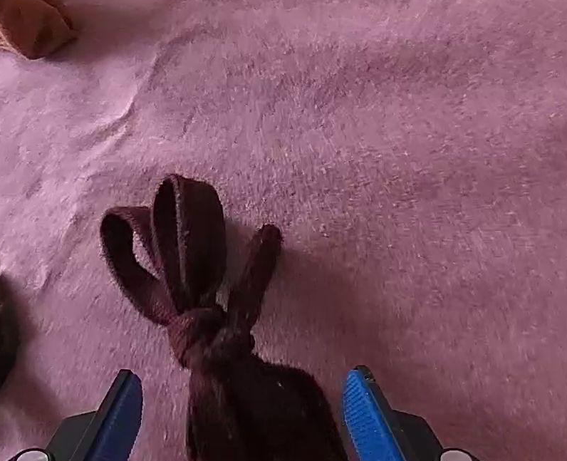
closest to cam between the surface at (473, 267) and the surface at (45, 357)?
The surface at (473, 267).
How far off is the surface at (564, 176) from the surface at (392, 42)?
8.0 centimetres.
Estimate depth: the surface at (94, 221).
16.0 centimetres.
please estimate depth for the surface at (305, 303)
13.9 centimetres.
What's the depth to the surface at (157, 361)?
14.4 centimetres.
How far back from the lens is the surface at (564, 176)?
13.2 centimetres.
